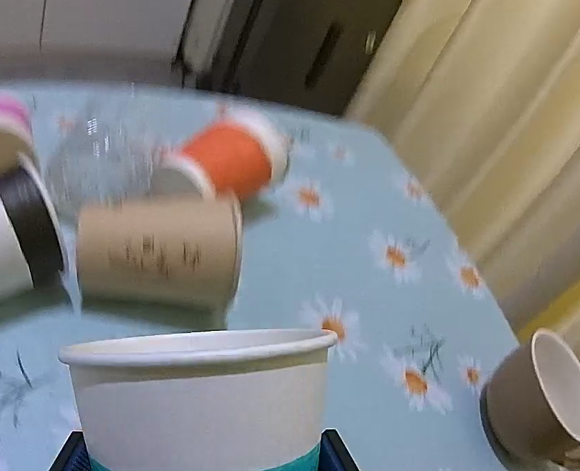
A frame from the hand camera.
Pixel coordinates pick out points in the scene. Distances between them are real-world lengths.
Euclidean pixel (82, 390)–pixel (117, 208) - 15.8 cm
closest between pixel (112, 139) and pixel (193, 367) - pixel (193, 367)
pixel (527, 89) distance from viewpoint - 85.1 cm
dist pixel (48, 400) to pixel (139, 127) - 18.5 cm
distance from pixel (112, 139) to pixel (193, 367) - 22.2 cm
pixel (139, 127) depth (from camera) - 27.4 cm
